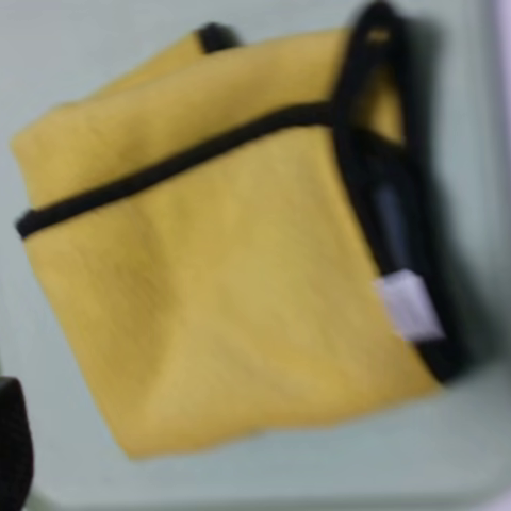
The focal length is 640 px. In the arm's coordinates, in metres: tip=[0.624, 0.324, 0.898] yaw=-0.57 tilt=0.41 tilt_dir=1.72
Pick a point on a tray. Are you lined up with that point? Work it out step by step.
Tray: at (5, 59)
Where the gripper would land: (369, 307)
Gap right in the image ≈ -0.181 m
Gap up in the image ≈ 0.108 m
Image right, in the arm's axes = (cos(yaw), sin(yaw)) = (cos(-0.57), sin(-0.57)) = (0.842, -0.540)
Image up, in the arm's axes = (-sin(yaw), cos(yaw)) = (0.540, 0.842)
Move = gap right * image right + gap up * image up = -0.181 * (0.842, -0.540) + 0.108 * (0.540, 0.842) = (-0.094, 0.189) m
New position = tip + move = (0.624, 0.324) + (-0.094, 0.189) = (0.530, 0.513) m
Length of the move = sqrt((-0.094)^2 + 0.189^2) = 0.211 m
Lined up (within 0.02 m)? 0.211 >= 0.02, so no
